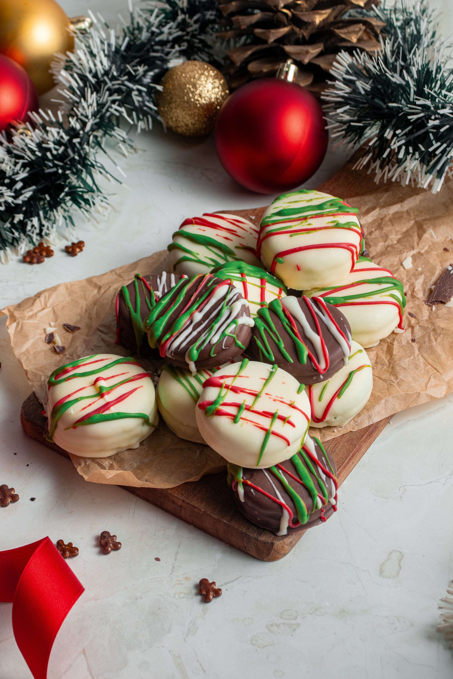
depth of point (204, 89) (metres) = 0.486
the round chocolate cookie at (200, 322) range from camera (metres) = 0.353
the white chocolate piece at (252, 414) distance from viewpoint (metres) = 0.327
depth order the wooden cutting board vs the red christmas ornament at (271, 136) - farther = red christmas ornament
estimated depth of point (430, 578) (metres) = 0.338
